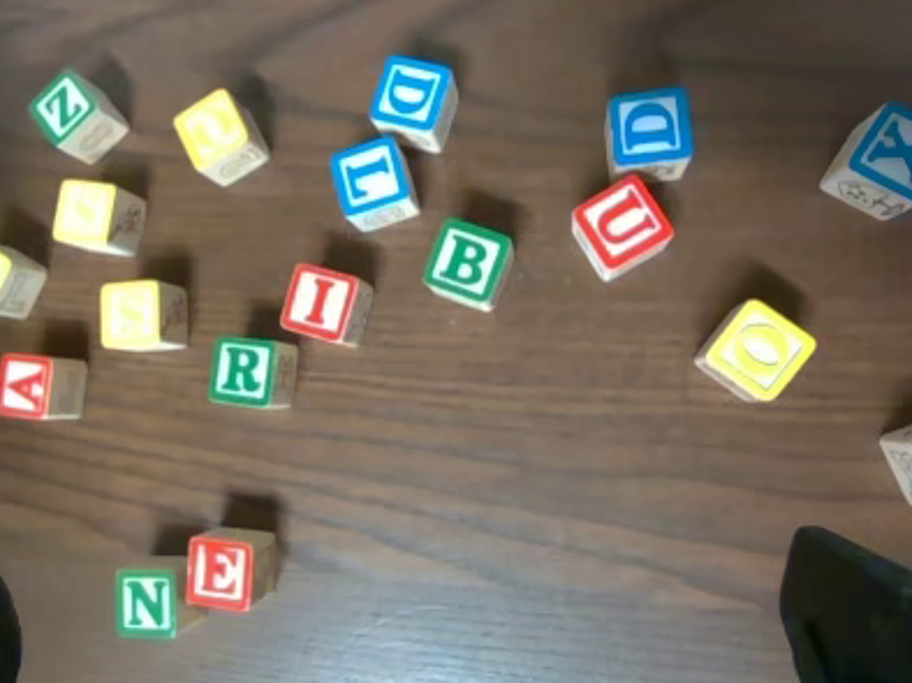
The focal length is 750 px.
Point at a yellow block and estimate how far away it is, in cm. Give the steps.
Location: (211, 121)
Opposite edges: (182, 145), (239, 113)
Size in the image = sqrt((239 - 182)**2 + (145 - 113)**2) = 65 px
Physical size ~ 3.1 cm
Depth = focal length * physical size / size in the image = 750 * 3.1 / 65 = 35.8 cm
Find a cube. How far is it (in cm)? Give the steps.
Location: (758, 353)
Opposite edges: (720, 324), (791, 380)
Size in the image = sqrt((791 - 720)**2 + (380 - 324)**2) = 90 px
Physical size ~ 3.3 cm
Depth = focal length * physical size / size in the image = 750 * 3.3 / 90 = 27.5 cm
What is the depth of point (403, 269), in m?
0.354
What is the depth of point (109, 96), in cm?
40.0
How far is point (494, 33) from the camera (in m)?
0.354
